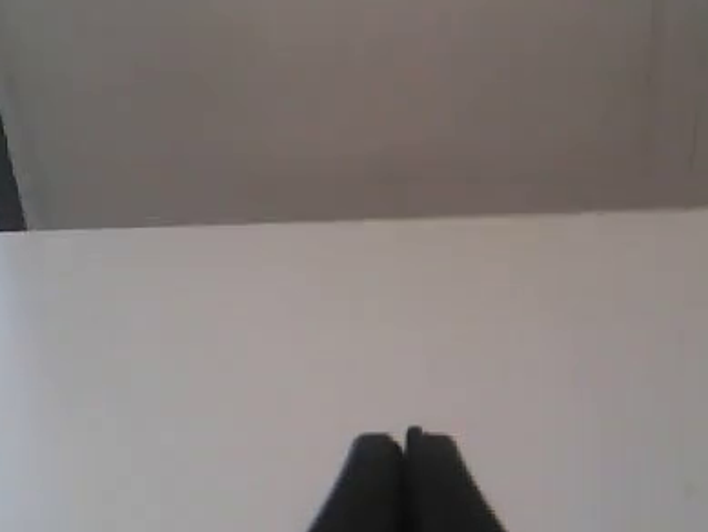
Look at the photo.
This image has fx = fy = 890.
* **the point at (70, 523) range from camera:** 434 millimetres
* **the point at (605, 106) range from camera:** 854 millimetres
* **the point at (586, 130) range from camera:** 867 millimetres
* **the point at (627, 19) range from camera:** 817 millimetres
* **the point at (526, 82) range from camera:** 853 millimetres
